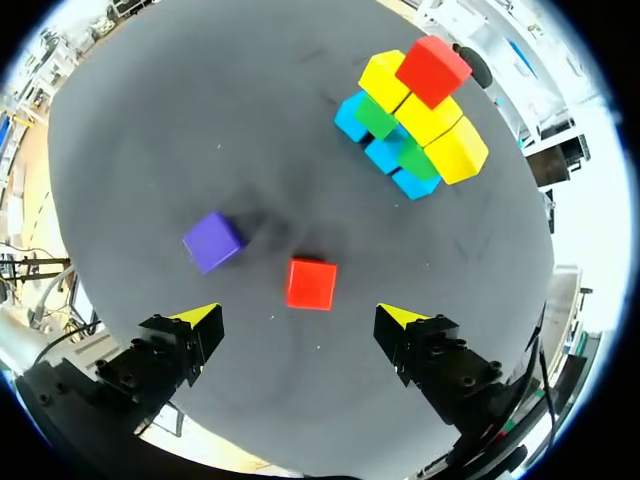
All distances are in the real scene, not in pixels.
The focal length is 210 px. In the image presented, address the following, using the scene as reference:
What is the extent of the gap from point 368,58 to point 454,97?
14.2 cm

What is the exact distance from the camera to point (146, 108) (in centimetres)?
14.9

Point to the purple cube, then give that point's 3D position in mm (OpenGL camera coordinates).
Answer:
(212,241), at (-59, -5, -124)

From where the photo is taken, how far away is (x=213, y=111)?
159 mm

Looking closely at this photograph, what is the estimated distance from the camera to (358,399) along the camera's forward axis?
160 mm

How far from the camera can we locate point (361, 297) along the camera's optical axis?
6.53 inches

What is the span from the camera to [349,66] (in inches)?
7.14

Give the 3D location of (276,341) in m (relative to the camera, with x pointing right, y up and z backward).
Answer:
(-0.024, -0.088, -0.154)

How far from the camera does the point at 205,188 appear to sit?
15.5 cm

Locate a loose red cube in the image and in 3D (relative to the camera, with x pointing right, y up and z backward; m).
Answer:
[311, 283], at (0.003, -0.032, -0.131)

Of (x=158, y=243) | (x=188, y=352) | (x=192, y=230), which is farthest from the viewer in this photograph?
(x=158, y=243)

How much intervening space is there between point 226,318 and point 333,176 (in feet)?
0.474

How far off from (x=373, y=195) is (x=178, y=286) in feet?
0.593

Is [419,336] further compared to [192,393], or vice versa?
[192,393]

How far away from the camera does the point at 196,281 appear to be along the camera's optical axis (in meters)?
0.149

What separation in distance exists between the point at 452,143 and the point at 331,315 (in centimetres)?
15.2

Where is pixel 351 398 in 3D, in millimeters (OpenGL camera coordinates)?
(45, -165, -159)

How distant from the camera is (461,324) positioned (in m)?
0.180
